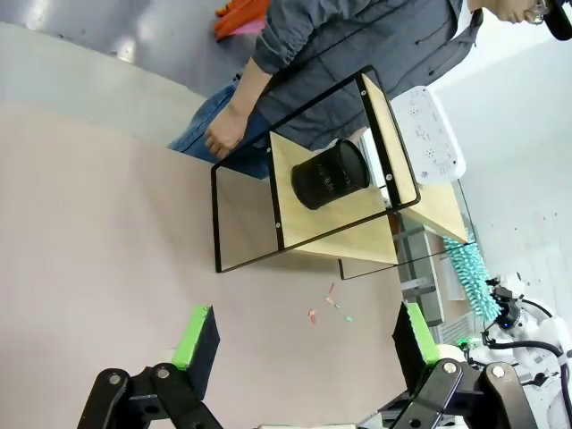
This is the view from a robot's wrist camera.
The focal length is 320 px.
please estimate depth for the surface at (128, 357)
0.38 m
please estimate depth for the surface at (541, 180)
2.59 m
please estimate depth for the surface at (390, 172)
0.36 m
please estimate depth for the surface at (545, 137)
2.51 m
please estimate depth for the surface at (144, 88)
1.58 m
